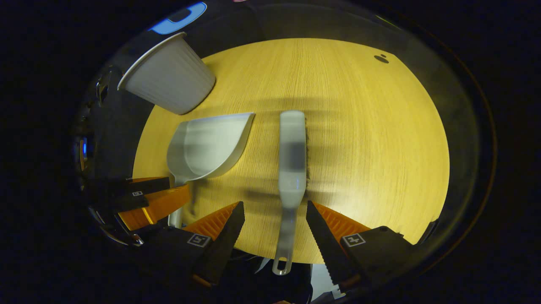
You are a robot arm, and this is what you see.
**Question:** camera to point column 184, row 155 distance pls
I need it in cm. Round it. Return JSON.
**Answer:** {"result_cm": 27}

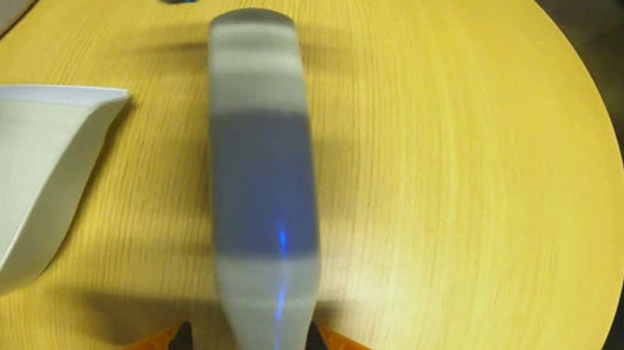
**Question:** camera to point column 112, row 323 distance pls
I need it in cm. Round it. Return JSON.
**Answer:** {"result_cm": 12}

